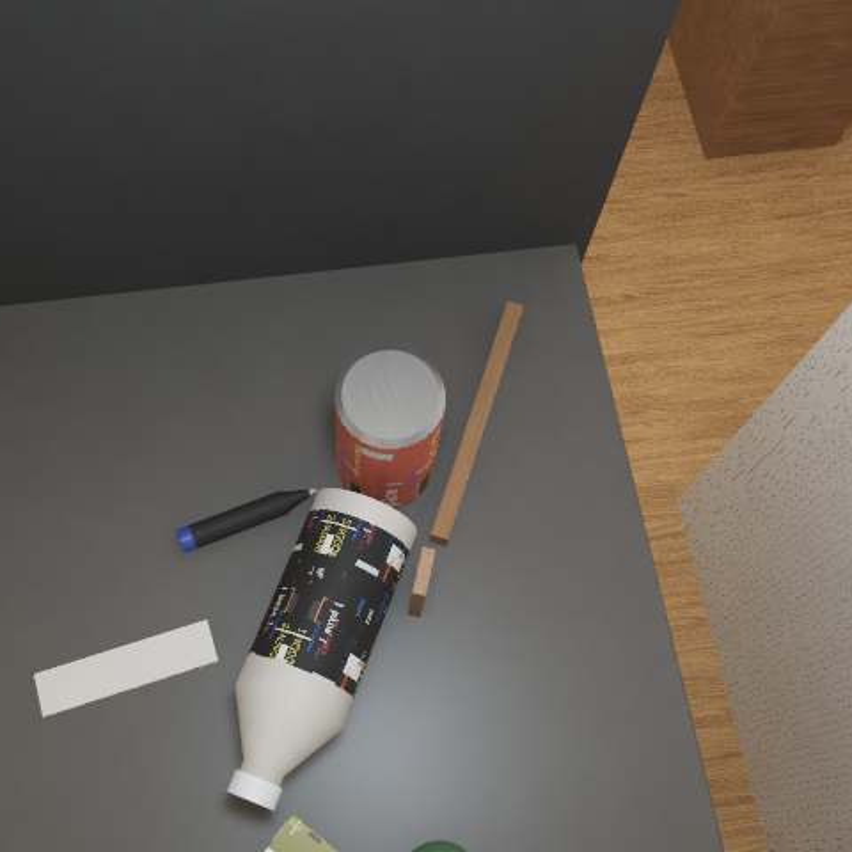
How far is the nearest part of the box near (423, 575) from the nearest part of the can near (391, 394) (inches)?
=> 2
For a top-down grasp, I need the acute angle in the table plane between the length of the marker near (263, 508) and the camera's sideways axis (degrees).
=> 23
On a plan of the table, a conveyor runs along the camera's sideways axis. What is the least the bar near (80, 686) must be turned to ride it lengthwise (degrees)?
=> 19
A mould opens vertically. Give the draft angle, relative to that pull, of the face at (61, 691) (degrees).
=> 90
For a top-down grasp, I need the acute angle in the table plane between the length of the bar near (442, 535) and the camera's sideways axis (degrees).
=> 72
